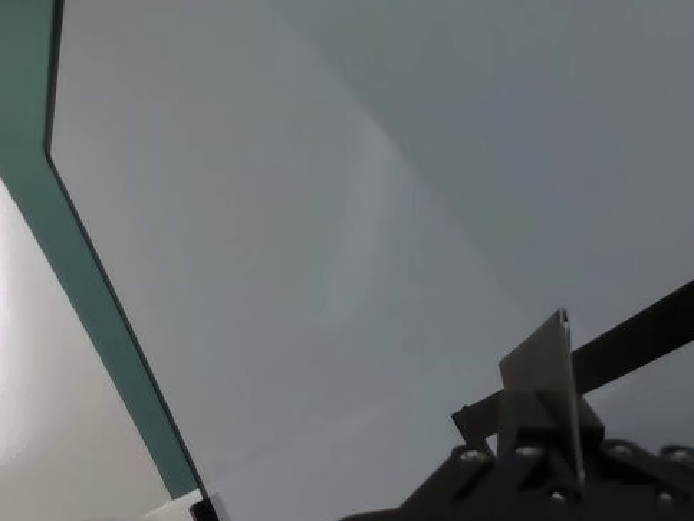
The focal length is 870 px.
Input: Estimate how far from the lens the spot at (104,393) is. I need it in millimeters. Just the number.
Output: 1318
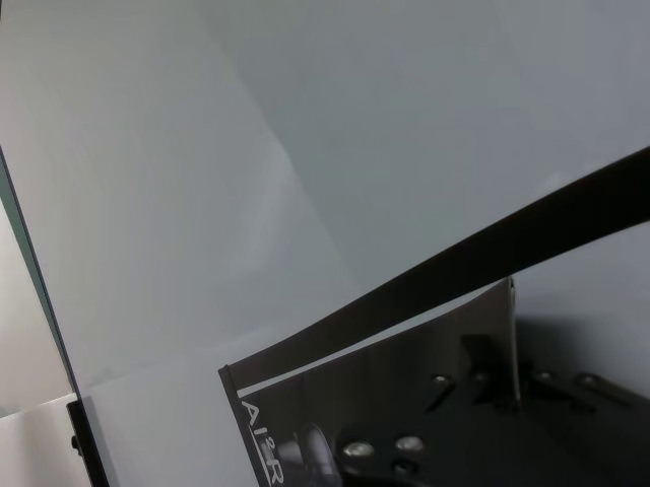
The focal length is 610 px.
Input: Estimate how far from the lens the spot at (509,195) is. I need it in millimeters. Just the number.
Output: 185
